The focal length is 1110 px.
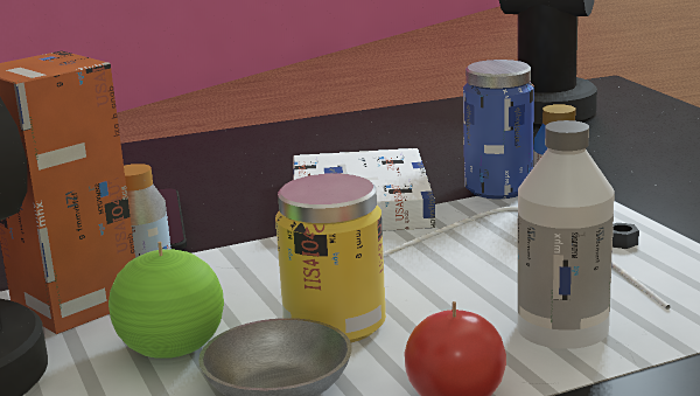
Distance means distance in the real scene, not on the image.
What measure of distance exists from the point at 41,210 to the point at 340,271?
0.225 metres

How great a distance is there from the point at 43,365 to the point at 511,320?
341 millimetres

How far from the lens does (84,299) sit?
2.818 ft

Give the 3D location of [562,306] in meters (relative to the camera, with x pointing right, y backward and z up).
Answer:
(0.150, -0.774, -0.076)

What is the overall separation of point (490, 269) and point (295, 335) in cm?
21.2

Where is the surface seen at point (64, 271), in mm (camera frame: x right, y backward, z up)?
(-215, -842, -55)

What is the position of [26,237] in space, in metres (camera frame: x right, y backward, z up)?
(-0.243, -0.840, -0.030)

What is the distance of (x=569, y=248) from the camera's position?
75.8cm

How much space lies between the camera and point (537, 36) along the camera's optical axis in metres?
1.297

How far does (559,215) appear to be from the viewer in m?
0.752

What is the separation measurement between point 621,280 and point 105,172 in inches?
16.35

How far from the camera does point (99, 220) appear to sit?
85.3 centimetres

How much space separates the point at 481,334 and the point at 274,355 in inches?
6.41

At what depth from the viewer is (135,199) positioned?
2.942 feet

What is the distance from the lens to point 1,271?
38.36 inches

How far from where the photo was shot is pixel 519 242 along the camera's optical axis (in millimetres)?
787

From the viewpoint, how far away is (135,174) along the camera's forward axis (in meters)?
0.894
